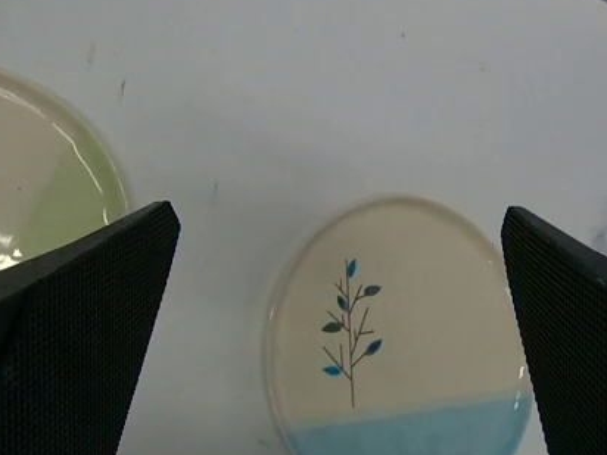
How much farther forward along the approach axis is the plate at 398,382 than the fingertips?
4.2 cm.
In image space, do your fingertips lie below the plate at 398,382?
No.
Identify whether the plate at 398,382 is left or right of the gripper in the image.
Right.
